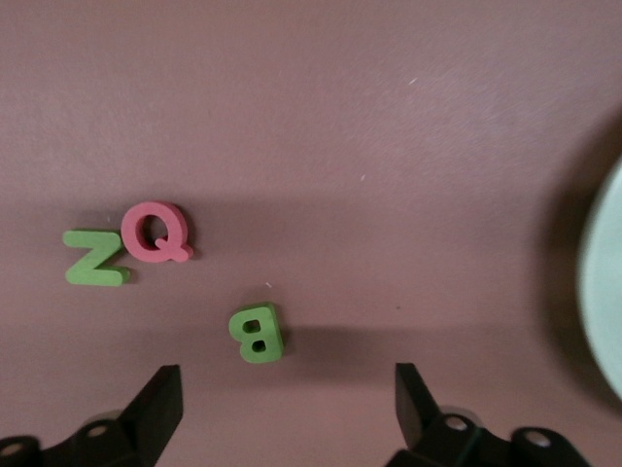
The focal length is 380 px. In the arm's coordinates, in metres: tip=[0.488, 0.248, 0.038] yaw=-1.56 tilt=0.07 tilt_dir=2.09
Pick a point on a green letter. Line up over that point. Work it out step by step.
Green letter: pixel (254, 326)
Spot straight below the gripper: (297, 330)
Offset right in the image ~ -0.024 m
Offset up in the image ~ 0.002 m
Image right, in the arm's axes = (cos(yaw), sin(yaw)) = (cos(-1.56), sin(-1.56)) = (0.011, -1.000)
Image up, in the arm's axes = (-sin(yaw), cos(yaw)) = (1.000, 0.011)
Move = offset right * image right + offset up * image up = -0.024 * (0.011, -1.000) + 0.002 * (1.000, 0.011) = (0.002, 0.024) m
Goal = tip + move = (0.488, 0.248) + (0.002, 0.024) = (0.490, 0.272) m
Distance to move = sqrt(0.002**2 + 0.024**2) = 0.024 m
Lined up before the move (within 0.02 m)? 0.024 >= 0.02, so no
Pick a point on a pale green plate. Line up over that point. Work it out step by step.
Pale green plate: pixel (599, 287)
Spot straight below the gripper: (297, 330)
Offset right in the image ~ 0.154 m
Offset up in the image ~ 0.027 m
Image right, in the arm's axes = (cos(yaw), sin(yaw)) = (cos(-1.56), sin(-1.56)) = (0.011, -1.000)
Image up, in the arm's axes = (-sin(yaw), cos(yaw)) = (1.000, 0.011)
Move = offset right * image right + offset up * image up = 0.154 * (0.011, -1.000) + 0.027 * (1.000, 0.011) = (0.029, -0.154) m
Goal = tip + move = (0.488, 0.248) + (0.029, -0.154) = (0.517, 0.094) m
Distance to move = sqrt(0.029**2 + (-0.154)**2) = 0.157 m
Lined up before the move (within 0.02 m)? 0.157 >= 0.02, so no
